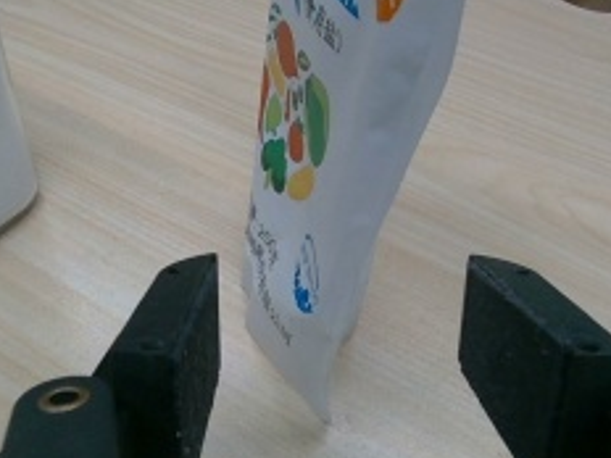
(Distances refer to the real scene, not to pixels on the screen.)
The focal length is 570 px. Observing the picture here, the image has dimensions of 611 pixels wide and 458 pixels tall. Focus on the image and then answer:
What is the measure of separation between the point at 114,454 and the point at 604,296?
0.189 m

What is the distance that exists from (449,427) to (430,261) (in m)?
0.064

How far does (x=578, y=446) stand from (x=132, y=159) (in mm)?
193

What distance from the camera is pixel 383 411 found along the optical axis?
0.157 meters

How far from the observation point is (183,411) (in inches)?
2.86

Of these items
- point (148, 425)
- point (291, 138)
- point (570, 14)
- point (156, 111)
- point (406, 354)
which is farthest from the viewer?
point (570, 14)

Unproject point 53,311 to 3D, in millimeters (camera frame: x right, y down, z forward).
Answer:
(-75, 25, 168)

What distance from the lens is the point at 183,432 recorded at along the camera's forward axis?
0.073 meters

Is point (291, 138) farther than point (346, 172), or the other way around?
point (291, 138)

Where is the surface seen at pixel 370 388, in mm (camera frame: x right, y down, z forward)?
(18, 46, 162)

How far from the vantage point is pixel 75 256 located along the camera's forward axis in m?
0.185

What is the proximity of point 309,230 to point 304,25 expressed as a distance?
4.0 centimetres

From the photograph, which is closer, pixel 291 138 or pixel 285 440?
pixel 291 138

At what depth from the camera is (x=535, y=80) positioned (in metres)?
0.318

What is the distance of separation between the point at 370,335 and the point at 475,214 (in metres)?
0.078

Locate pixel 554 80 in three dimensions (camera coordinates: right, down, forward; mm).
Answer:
(136, -81, 320)

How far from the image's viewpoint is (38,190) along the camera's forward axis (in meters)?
0.206

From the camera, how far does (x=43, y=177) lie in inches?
8.34

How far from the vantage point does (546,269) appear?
20.7 cm

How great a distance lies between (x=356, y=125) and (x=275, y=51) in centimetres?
5.0

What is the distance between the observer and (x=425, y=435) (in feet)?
0.502

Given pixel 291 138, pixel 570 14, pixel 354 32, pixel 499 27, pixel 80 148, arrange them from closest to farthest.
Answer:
pixel 354 32
pixel 291 138
pixel 80 148
pixel 499 27
pixel 570 14

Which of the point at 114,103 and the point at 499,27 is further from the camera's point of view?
the point at 499,27
